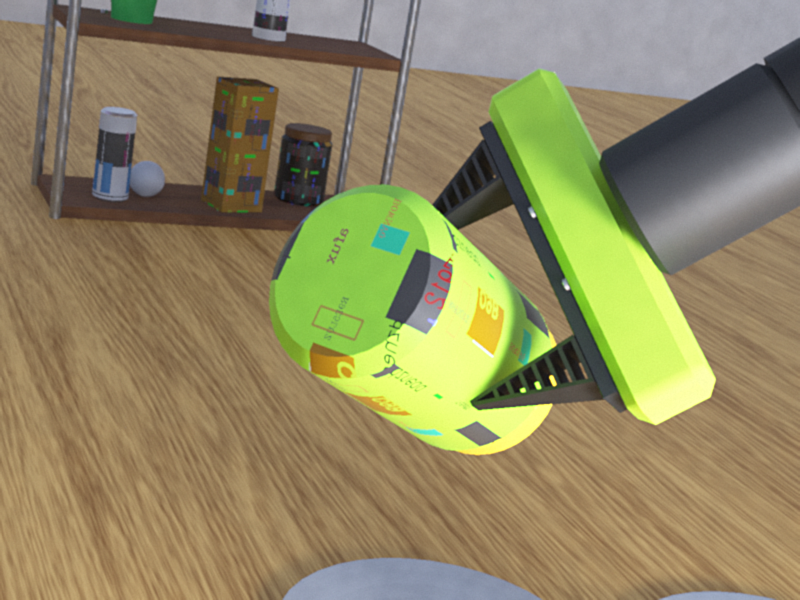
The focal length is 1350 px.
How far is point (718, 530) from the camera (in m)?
1.29
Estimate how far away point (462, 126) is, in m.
3.34
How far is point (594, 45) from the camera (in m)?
4.51
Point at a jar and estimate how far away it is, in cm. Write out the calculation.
Position in the image: (406, 317)
Edge pixels: (350, 395), (484, 256)
Size in the image = sqrt((484 - 350)^2 + (395 - 256)^2) = 193 px
Real size: about 7.1 cm
Depth = focal length * real size / size in the image = 1350 * 7.1 / 193 = 49.7 cm
